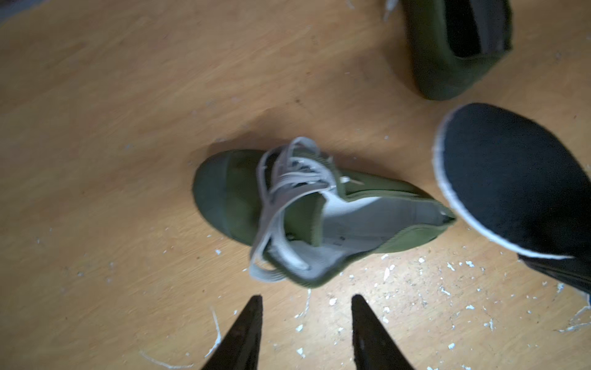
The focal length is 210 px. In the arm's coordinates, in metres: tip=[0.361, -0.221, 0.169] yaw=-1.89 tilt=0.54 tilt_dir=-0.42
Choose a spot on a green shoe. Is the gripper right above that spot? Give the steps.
Green shoe: at (315, 215)
Spot straight below the gripper: (296, 260)
Error right in the image ≈ 0.015 m
Error up in the image ≈ 0.034 m
Image right, in the arm's axes = (cos(yaw), sin(yaw)) = (cos(-1.89), sin(-1.89)) = (-0.314, -0.949)
Image up, in the arm's axes = (-sin(yaw), cos(yaw)) = (0.949, -0.314)
Move = error right × image right + error up × image up = 0.015 × (-0.314, -0.949) + 0.034 × (0.949, -0.314) = (0.028, -0.025) m
Goal = tip + move = (0.361, -0.221) + (0.028, -0.025) = (0.389, -0.246) m
Distance to move = √(0.028² + (-0.025)²) = 0.038 m
Lined up (within 0.02 m)? 0.038 ≥ 0.02, so no
